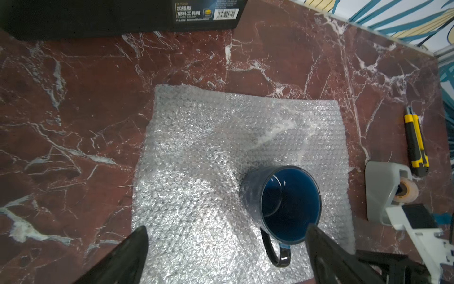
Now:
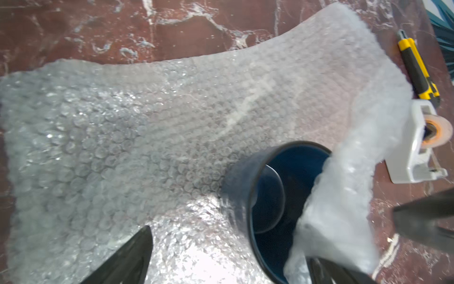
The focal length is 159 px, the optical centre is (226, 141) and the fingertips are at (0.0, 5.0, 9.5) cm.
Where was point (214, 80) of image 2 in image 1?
[257, 113]
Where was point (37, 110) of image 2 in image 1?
[171, 106]
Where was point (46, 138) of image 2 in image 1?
[170, 121]
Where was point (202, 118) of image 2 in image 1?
[244, 134]
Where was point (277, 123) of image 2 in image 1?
[289, 152]
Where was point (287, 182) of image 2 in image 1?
[284, 191]
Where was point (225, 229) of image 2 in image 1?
[238, 205]
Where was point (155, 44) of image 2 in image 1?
[227, 82]
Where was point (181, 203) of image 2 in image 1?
[218, 179]
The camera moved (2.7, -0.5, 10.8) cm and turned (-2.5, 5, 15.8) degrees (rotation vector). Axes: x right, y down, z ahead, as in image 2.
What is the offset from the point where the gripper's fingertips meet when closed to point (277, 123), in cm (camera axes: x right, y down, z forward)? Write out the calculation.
Same point in image 1: (289, 152)
Lens distortion: small
Without the rotation = (289, 152) rotated by (2.5, -5, -15.8) degrees = (273, 130)
Shift in y = 130 − 123 = 7 px, too small to triangulate
Depth ≈ 21.1 cm
Right of the camera ≈ 6.7 cm
Down from the camera ≈ -2.2 cm
Offset = (right, down, depth) − fingertips = (6.7, -2.2, 21.1) − (0.0, 5.0, 9.5) = (6.7, -7.2, 11.6) cm
Is that point where the fingertips would close? no
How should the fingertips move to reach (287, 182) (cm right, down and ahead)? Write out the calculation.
Same point in image 1: (284, 191)
Lens distortion: small, but non-square pixels can throw off triangulation
Depth ≈ 18.2 cm
Right of the camera ≈ 7.0 cm
Down from the camera ≈ 4.4 cm
Offset = (right, down, depth) − fingertips = (7.0, 4.4, 18.2) − (0.0, 5.0, 9.5) = (7.0, -0.6, 8.7) cm
Is that point where the fingertips would close? no
